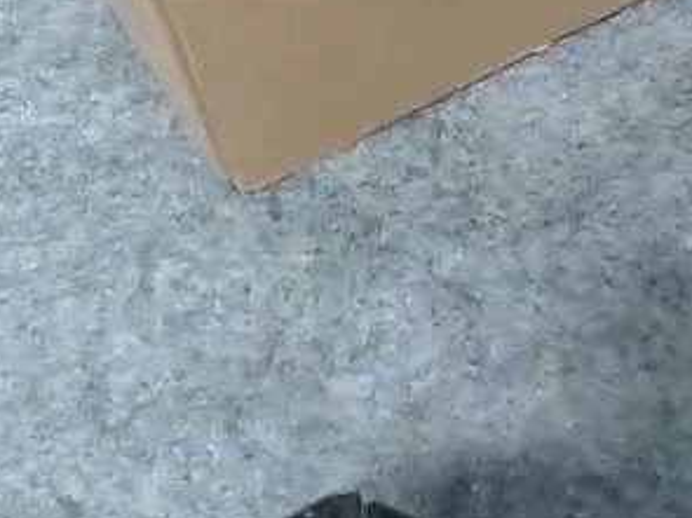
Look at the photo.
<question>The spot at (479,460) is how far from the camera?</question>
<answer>Maybe 17.2 centimetres.</answer>
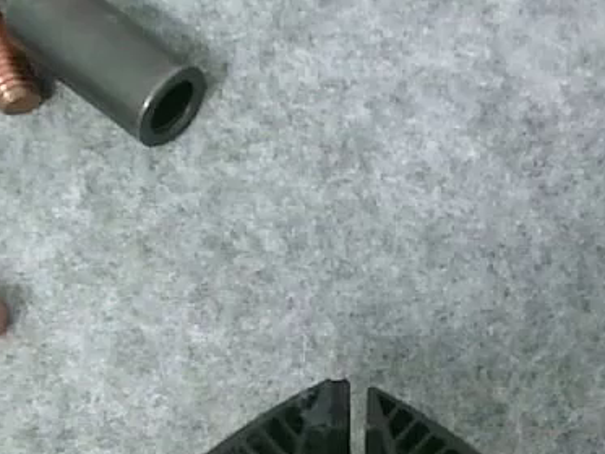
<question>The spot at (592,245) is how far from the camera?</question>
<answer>Maybe 13.5 centimetres.</answer>
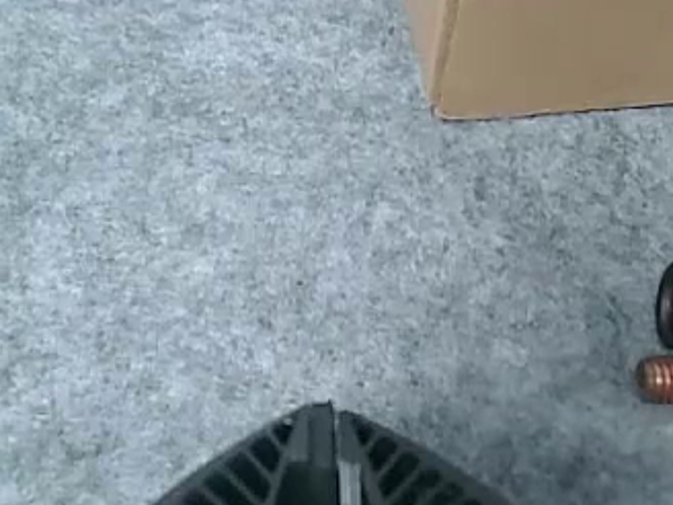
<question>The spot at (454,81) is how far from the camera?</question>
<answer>Maybe 20.3 centimetres.</answer>
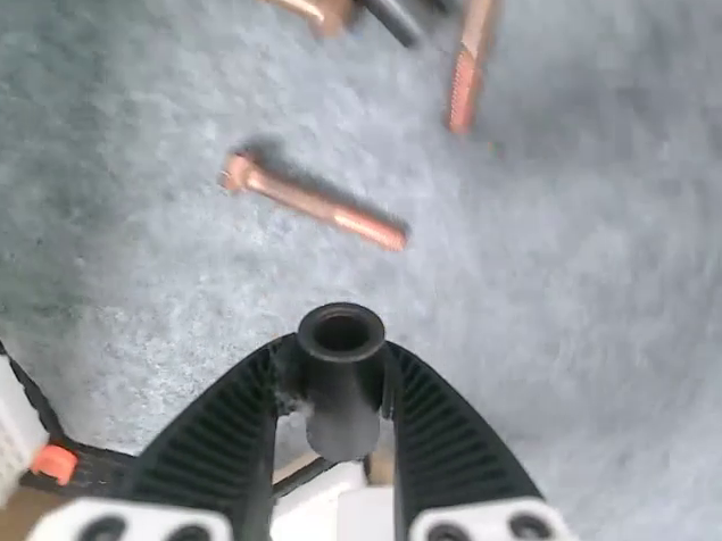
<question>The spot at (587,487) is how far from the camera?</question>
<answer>Maybe 27.1 centimetres.</answer>
